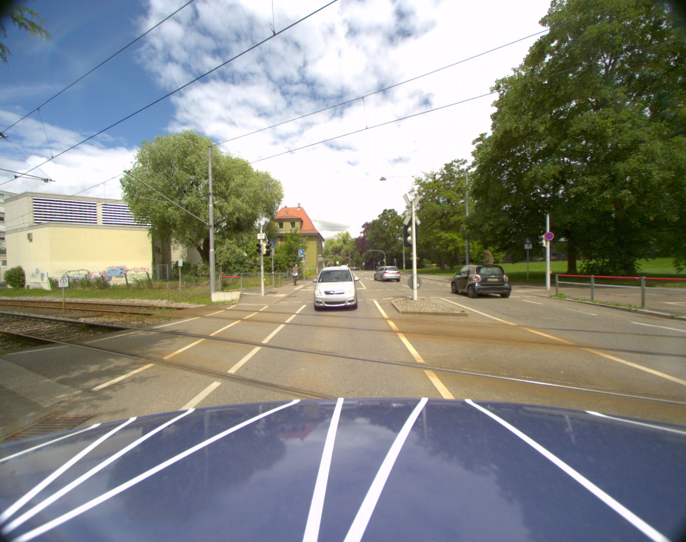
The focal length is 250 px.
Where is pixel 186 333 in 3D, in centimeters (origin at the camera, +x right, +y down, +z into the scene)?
(-439, 176, 694)

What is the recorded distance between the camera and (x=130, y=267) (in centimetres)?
2934

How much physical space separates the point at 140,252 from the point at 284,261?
1840cm

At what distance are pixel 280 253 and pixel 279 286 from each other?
363 inches

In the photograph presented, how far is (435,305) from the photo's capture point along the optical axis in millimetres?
8270

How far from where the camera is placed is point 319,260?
136 ft

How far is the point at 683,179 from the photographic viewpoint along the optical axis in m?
10.8

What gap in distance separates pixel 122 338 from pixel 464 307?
383 inches

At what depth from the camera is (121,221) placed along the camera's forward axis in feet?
105

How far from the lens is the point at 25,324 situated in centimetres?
1000

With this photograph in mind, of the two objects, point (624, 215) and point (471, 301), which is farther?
point (624, 215)

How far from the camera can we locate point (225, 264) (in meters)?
27.9

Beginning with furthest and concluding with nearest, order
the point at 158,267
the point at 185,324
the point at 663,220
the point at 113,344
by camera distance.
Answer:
the point at 158,267
the point at 663,220
the point at 185,324
the point at 113,344

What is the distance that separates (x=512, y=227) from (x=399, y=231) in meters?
62.5

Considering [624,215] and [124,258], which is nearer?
[624,215]

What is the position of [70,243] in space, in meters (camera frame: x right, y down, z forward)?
(-29.84, -3.04, 27.08)

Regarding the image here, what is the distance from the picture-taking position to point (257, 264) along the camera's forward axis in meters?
28.2

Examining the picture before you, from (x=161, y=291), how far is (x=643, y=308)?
2698cm

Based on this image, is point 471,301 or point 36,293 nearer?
point 471,301

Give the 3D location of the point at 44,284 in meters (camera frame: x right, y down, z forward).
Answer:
(-33.05, 1.52, 27.29)

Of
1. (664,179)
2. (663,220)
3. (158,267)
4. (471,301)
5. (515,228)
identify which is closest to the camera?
(471,301)

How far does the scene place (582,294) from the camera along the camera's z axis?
10.1 meters

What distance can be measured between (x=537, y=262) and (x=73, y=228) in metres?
56.1
